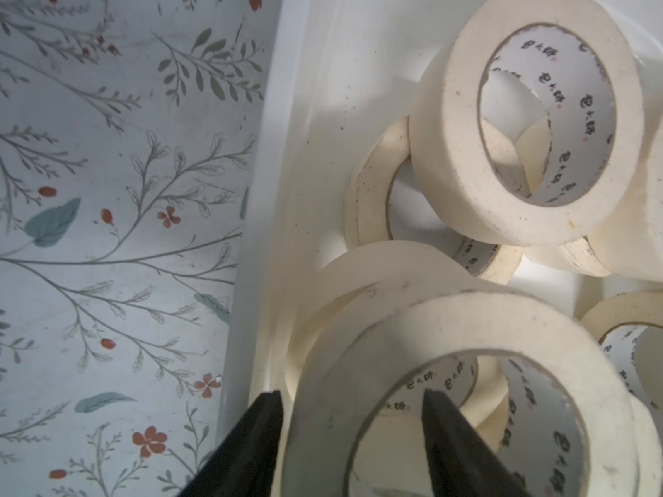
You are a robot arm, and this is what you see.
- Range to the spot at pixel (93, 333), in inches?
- 6.8 inches
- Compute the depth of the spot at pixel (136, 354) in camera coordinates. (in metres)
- 0.177 metres
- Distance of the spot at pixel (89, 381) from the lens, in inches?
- 6.9 inches
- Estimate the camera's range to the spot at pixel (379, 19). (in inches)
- 7.2 inches
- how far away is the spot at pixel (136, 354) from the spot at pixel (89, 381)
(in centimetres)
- 2.8 centimetres
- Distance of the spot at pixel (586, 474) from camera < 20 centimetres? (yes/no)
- Yes
